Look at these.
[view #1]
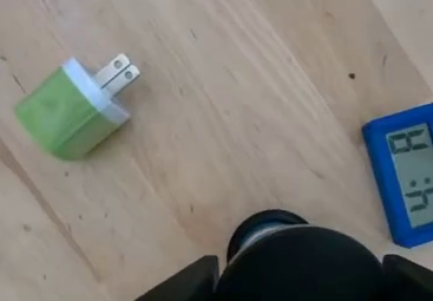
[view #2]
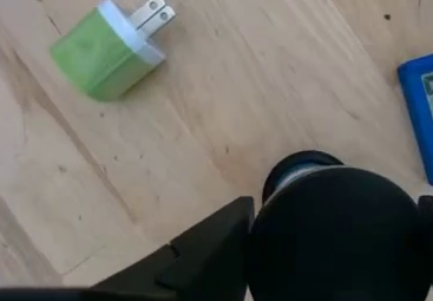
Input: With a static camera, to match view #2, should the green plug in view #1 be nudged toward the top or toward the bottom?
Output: toward the top
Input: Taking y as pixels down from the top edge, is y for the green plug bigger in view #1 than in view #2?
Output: yes
